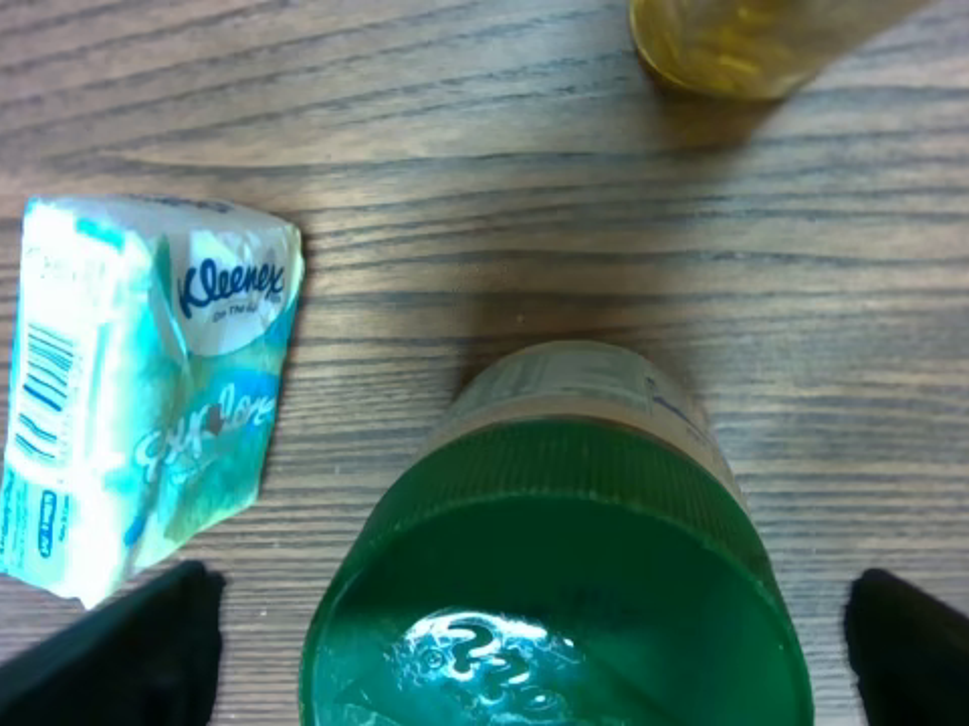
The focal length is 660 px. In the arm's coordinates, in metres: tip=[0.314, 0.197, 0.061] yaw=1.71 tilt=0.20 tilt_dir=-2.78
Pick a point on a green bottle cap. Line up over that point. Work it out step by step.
Green bottle cap: pixel (558, 593)
Where the gripper would land: (550, 600)
Error right in the picture: about 0.002 m
Error up in the picture: about 0.012 m
Picture right, in the arm's axes = (cos(yaw), sin(yaw)) = (cos(1.71), sin(1.71)) = (-0.139, 0.990)
Picture up, in the arm's axes = (-sin(yaw), cos(yaw)) = (-0.990, -0.139)
Move = error right * picture right + error up * picture up = 0.002 * (-0.139, 0.990) + 0.012 * (-0.990, -0.139) = (-0.012, 0.000) m
New position = tip + move = (0.314, 0.197) + (-0.012, 0.000) = (0.302, 0.197) m
Distance to move = sqrt((-0.012)^2 + 0.000^2) = 0.012 m
Lined up before the move (within 0.02 m)? 0.012 < 0.02, so yes
